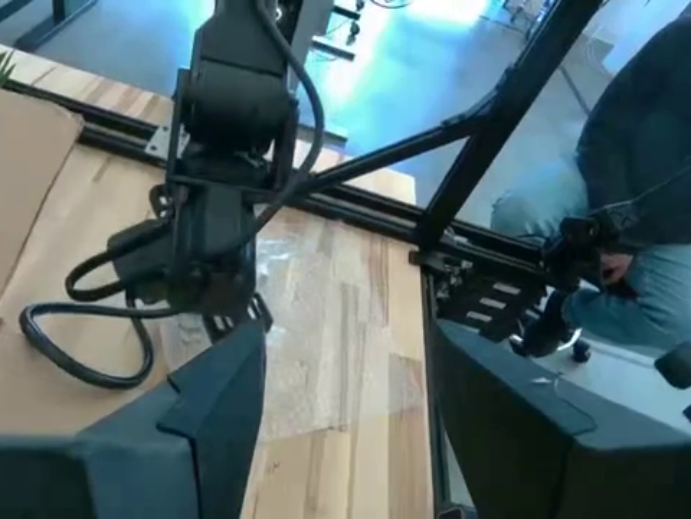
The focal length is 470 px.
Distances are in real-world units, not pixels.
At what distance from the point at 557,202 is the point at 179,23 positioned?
2.503m

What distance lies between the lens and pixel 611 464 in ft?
0.176

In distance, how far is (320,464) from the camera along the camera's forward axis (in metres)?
0.480

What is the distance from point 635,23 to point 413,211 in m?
4.143

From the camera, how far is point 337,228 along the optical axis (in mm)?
731

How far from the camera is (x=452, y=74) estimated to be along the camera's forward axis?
11.256 ft

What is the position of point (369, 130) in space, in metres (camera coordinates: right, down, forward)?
(0.122, -0.694, 2.537)

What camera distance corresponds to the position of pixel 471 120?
609 mm

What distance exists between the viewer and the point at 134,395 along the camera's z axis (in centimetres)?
45.8

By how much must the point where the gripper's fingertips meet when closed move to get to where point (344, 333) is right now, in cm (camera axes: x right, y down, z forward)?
(-0.3, 7.5, 49.1)

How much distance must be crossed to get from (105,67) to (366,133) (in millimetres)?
1365

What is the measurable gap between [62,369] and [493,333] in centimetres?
72.0

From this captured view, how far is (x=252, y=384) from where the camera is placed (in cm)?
8.7

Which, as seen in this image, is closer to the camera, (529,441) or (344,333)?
(529,441)

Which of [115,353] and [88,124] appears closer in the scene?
[115,353]

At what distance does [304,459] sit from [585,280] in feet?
1.916

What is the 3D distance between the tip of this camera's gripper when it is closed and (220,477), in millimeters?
48

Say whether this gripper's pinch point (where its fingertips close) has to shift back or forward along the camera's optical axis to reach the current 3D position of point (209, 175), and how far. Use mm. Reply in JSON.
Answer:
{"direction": "forward", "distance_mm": 191}

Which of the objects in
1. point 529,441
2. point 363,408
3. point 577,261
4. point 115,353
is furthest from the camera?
point 577,261

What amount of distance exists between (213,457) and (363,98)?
286.2 centimetres

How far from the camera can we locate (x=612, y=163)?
1.294 m

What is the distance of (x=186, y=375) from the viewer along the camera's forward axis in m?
0.073

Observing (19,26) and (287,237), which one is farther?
(19,26)

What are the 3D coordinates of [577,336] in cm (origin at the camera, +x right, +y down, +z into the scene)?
(82.1, 27.4, 171.4)

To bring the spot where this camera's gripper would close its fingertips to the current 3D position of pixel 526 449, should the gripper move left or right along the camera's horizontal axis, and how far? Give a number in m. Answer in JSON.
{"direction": "right", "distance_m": 0.025}

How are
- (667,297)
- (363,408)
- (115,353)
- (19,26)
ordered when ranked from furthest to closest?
(19,26) → (667,297) → (363,408) → (115,353)

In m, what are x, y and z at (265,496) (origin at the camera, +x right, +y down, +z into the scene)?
(-0.078, 0.229, 0.442)
